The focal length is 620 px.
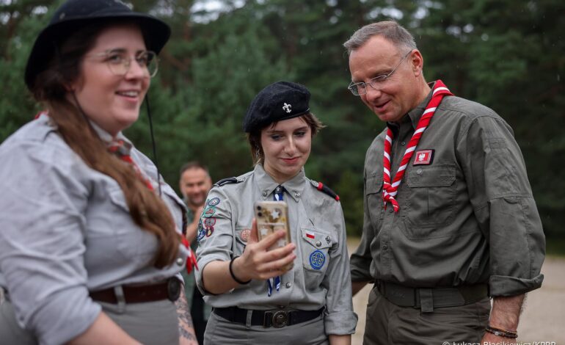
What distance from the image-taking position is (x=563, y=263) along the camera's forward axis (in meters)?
18.9

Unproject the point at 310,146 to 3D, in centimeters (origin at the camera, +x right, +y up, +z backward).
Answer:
(16, 15, -364)

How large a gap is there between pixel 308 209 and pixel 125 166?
163 cm

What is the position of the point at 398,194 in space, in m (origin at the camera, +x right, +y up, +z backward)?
(0.70, -0.13, -3.69)

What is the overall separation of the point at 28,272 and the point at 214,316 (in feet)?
5.79

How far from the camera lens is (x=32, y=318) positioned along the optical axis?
185cm

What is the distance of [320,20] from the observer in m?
31.8

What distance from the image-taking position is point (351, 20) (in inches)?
1180

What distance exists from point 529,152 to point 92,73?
25.2 meters

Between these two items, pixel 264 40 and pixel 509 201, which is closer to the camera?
pixel 509 201

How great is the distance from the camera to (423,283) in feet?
11.4

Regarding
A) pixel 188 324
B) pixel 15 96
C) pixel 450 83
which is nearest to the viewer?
pixel 188 324

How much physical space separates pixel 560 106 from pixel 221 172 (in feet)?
43.7

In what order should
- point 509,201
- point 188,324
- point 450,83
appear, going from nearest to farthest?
point 188,324 → point 509,201 → point 450,83

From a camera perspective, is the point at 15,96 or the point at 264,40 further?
the point at 264,40

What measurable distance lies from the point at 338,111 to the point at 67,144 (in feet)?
93.7

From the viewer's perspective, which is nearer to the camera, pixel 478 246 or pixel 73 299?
pixel 73 299

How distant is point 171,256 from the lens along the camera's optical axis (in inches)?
84.1

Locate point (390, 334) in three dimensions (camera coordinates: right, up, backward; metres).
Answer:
(0.64, -0.96, -3.67)

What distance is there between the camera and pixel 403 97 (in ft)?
12.3

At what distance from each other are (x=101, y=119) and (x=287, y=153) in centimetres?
151

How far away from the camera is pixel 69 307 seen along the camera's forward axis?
1.86m

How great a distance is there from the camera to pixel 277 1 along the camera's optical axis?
34219mm
